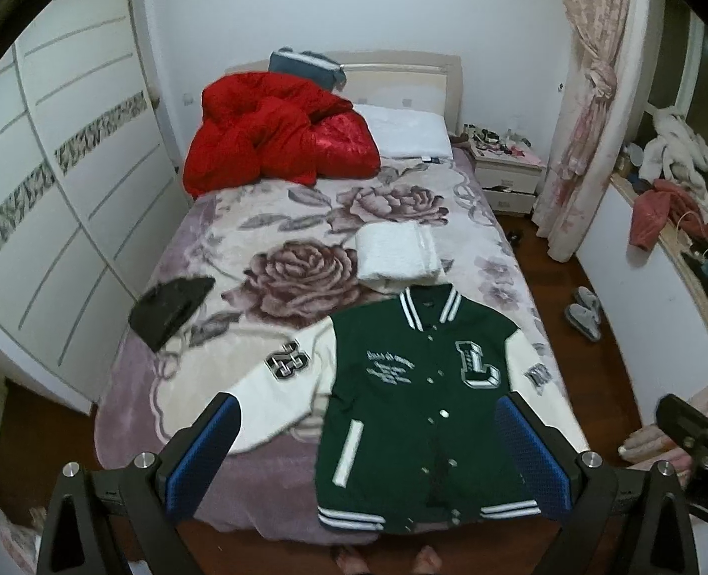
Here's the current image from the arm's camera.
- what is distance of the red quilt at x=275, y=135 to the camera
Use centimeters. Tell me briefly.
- Close to 121.5cm.
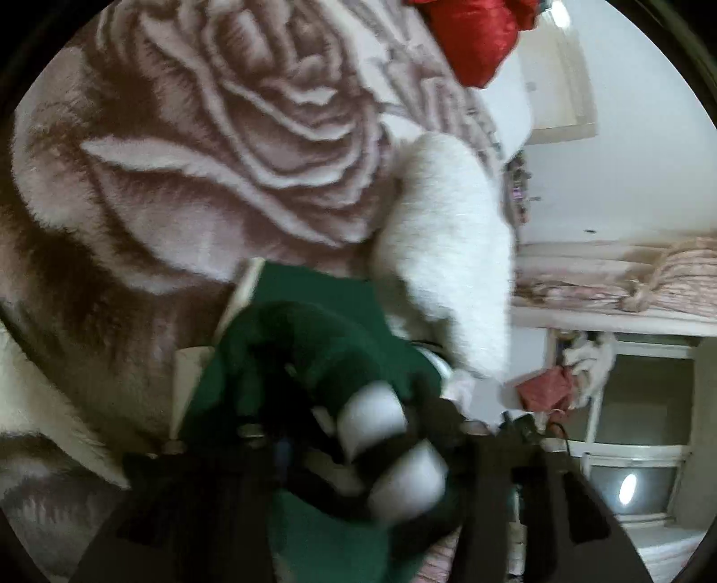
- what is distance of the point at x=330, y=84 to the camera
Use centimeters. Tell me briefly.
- Close to 21.6cm.
